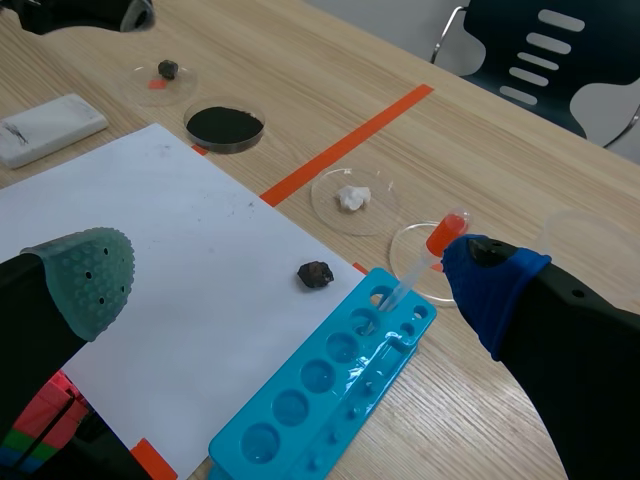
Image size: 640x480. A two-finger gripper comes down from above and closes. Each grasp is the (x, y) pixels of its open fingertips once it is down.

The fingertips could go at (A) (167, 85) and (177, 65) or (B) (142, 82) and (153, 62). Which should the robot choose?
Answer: A

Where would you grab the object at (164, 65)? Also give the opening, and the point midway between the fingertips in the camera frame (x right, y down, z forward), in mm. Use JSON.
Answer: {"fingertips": [[140, 73], [196, 78]], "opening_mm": 67, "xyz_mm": [-197, -202, 484]}

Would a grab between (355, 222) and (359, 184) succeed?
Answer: Yes

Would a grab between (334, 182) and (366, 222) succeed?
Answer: Yes

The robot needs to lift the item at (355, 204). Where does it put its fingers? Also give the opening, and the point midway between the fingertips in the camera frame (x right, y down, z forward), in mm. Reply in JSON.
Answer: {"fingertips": [[326, 197], [378, 204]], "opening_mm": 53, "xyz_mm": [26, -37, 395]}

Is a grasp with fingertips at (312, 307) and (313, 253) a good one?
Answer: Yes

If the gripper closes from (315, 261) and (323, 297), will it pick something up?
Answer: Yes

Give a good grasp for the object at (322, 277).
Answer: [[303, 308], [332, 253]]

